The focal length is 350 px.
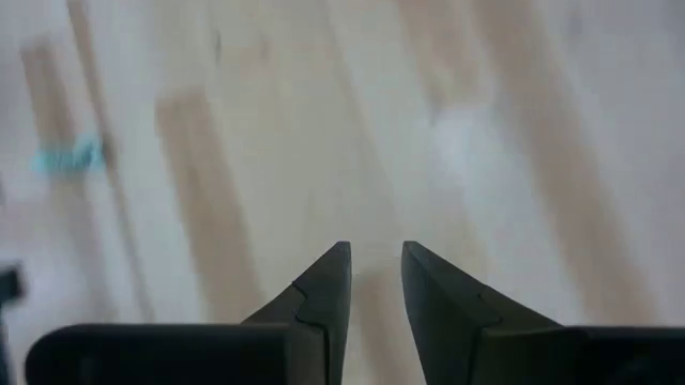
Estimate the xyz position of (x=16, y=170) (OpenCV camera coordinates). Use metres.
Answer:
(-0.231, -0.017, 0.243)

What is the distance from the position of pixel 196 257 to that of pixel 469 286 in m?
0.196

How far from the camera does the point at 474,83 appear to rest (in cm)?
21.9

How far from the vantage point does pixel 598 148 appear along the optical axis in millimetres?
209

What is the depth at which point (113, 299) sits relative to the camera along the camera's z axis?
22.9 cm

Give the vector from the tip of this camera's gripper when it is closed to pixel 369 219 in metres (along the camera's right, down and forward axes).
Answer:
(0.005, -0.003, 0.109)

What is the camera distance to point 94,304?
230mm

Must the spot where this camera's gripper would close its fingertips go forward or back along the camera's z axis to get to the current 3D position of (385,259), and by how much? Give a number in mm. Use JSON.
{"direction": "forward", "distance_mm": 105}

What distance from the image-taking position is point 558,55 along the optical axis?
21.6cm

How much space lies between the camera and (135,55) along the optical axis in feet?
0.795

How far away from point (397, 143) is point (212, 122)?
124 mm

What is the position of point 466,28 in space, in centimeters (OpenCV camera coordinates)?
(7.8, -10.7, 22.3)

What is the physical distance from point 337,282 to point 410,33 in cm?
19.9

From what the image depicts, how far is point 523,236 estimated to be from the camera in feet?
0.683

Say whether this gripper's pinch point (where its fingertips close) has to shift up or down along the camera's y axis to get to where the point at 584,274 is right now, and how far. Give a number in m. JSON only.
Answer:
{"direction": "down", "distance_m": 0.028}

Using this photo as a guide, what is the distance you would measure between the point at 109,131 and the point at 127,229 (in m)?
0.070

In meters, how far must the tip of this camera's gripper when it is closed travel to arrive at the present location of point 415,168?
0.119

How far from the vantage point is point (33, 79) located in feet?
0.814

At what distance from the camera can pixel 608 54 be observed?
21.3 centimetres

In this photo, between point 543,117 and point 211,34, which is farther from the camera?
point 211,34

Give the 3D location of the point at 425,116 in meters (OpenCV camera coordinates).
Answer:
(0.051, -0.050, 0.220)

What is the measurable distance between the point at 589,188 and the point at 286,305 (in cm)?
21.4

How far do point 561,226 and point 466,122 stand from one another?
0.276ft

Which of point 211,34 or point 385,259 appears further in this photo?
point 211,34

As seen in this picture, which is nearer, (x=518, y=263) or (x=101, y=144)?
(x=518, y=263)
